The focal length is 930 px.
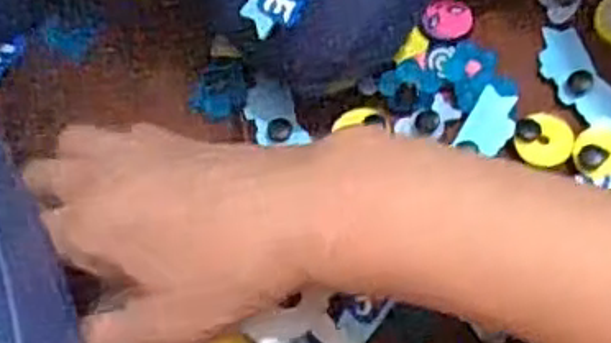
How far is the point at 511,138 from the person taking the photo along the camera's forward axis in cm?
38.0

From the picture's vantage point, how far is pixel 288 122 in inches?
15.68

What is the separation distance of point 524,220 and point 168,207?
0.116m

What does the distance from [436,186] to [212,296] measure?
0.084 metres

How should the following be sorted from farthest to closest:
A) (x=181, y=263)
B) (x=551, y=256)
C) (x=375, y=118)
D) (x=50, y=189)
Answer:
(x=375, y=118), (x=50, y=189), (x=181, y=263), (x=551, y=256)

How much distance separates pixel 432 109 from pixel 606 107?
0.073m

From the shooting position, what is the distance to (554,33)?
40.5 cm

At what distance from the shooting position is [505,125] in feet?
1.247

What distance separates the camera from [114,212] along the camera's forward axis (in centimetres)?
31.6

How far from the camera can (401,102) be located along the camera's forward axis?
0.394 meters

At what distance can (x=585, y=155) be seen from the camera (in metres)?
0.370

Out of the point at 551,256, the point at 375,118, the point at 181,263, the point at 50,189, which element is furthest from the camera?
the point at 375,118

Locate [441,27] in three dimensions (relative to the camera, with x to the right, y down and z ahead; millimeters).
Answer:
(59, -63, 406)

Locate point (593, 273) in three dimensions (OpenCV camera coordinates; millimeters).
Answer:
(82, 29, 257)

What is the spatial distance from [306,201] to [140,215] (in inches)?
2.39

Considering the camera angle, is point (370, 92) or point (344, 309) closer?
point (344, 309)

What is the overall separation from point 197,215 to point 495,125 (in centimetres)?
14.2

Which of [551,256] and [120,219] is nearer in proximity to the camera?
[551,256]

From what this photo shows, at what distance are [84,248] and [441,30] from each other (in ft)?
0.598

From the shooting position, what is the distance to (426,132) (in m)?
0.387

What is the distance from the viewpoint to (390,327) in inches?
13.76

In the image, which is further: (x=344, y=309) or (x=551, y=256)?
(x=344, y=309)

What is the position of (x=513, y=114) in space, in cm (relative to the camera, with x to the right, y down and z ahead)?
(8.6, -2.4, 38.0)
